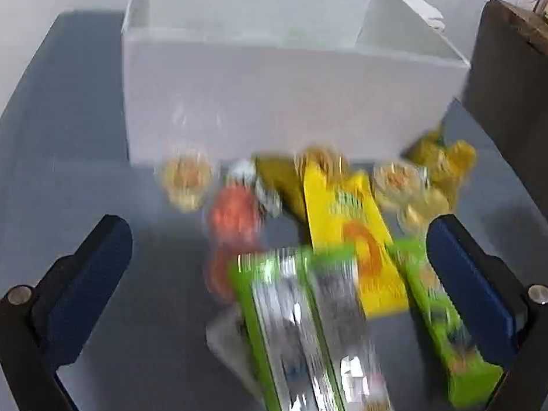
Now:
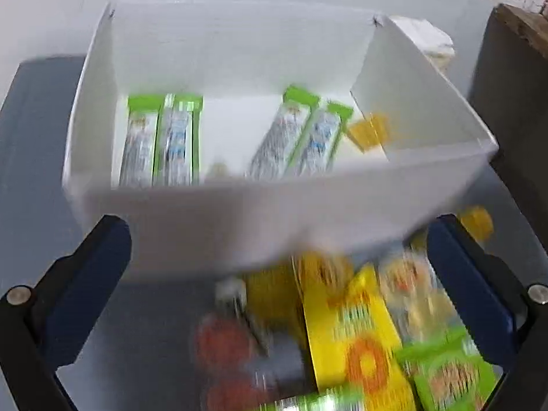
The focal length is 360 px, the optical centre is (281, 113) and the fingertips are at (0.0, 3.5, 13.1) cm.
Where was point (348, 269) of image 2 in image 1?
[344, 163]
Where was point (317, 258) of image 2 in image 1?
[317, 152]
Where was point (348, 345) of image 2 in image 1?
[343, 223]
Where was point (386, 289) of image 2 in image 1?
[379, 188]
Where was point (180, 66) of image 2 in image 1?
[208, 11]
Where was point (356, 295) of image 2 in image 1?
[351, 187]
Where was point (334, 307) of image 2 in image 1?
[330, 187]
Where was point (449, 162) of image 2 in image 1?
[431, 66]
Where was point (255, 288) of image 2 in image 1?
[262, 163]
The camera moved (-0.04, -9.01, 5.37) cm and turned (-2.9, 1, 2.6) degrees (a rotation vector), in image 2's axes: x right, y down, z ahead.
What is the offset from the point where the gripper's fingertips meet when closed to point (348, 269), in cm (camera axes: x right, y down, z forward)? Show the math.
Match in image 1: (344, 163)
Lens distortion: too large to triangulate
Depth by eye ≈ 24.7 cm
Right of the camera ≈ 5.0 cm
Down from the camera ≈ 11.6 cm
Offset = (right, down, depth) - fingertips = (5.0, 11.6, 24.7) - (0.0, 3.5, 13.1) = (5.0, 8.1, 11.6) cm
If I closed now, would that point be between the fingertips? no
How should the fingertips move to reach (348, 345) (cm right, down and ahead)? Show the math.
Match in image 1: (343, 223)
Lens distortion: too large to triangulate
Depth by eye ≈ 19.7 cm
Right of the camera ≈ 4.4 cm
Down from the camera ≈ 15.2 cm
Offset = (right, down, depth) - fingertips = (4.4, 15.2, 19.7) - (0.0, 3.5, 13.1) = (4.4, 11.7, 6.6) cm
If I closed now, would that point be between the fingertips? no
